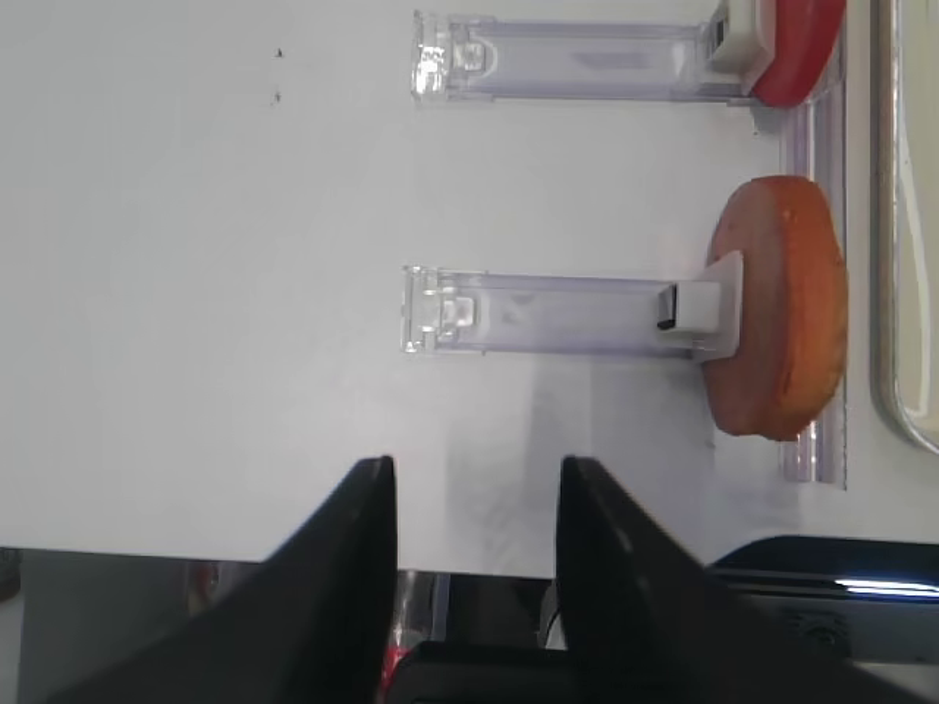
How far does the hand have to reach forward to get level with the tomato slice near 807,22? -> 16.7 cm.
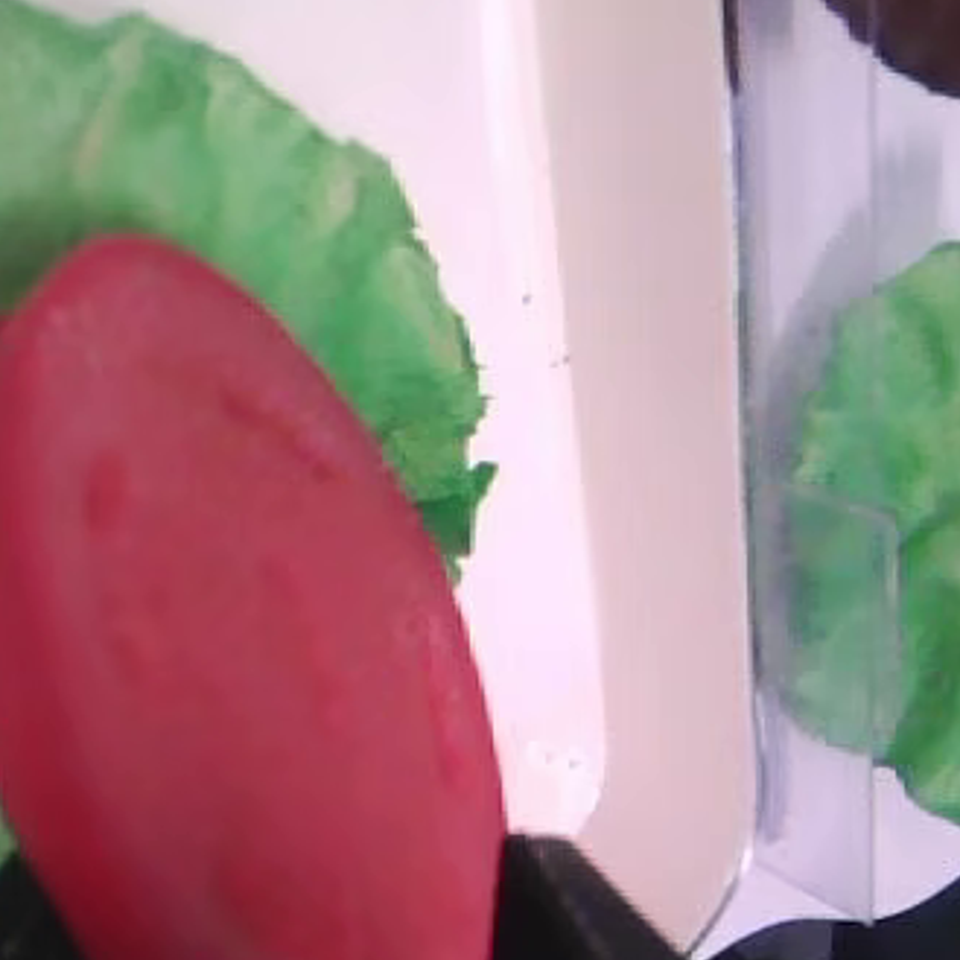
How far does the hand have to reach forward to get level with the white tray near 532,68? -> 9.3 cm.
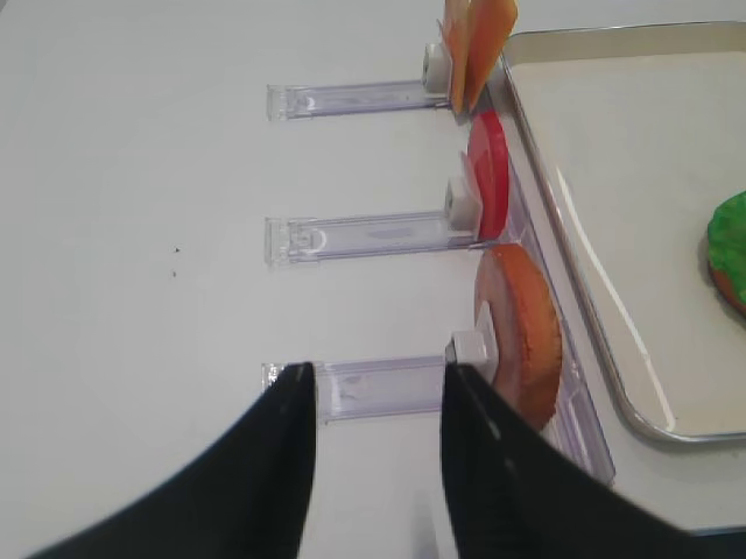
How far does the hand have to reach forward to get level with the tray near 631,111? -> 37.6 cm.
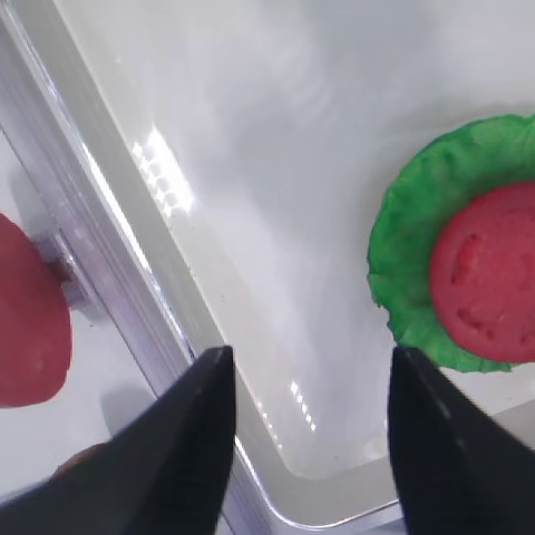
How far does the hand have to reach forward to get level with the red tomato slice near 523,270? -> 10.9 cm.
